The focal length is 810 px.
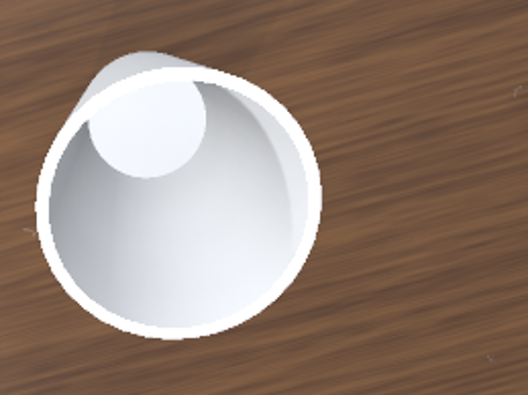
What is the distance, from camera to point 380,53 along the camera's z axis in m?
0.306

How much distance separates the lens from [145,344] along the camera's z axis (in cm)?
32.2

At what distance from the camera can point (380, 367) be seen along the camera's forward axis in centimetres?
34.7

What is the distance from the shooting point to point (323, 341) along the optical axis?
33.8 centimetres

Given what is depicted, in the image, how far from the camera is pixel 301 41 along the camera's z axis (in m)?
0.299
